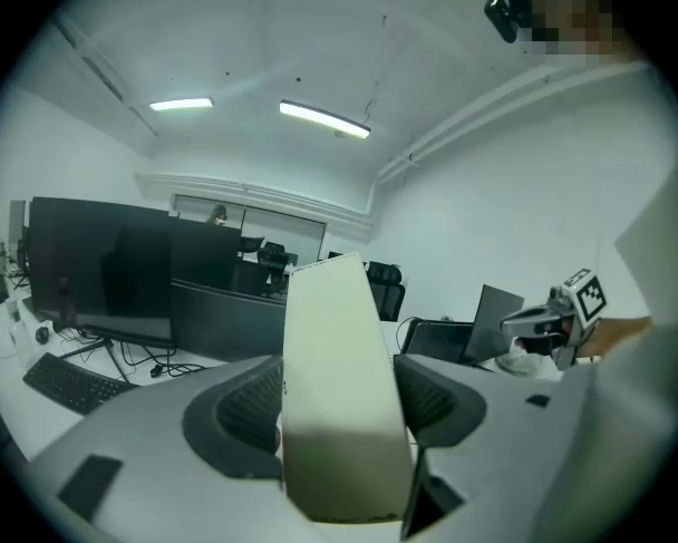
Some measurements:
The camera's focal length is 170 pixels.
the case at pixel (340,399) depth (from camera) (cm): 8
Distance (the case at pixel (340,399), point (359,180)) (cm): 397
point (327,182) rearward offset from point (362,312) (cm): 319
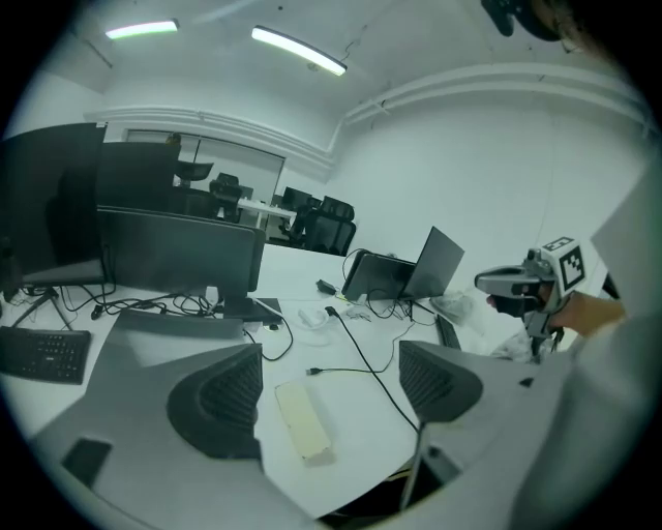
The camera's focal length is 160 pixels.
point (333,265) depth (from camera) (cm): 112
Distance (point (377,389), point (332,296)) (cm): 40
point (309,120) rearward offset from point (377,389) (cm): 208
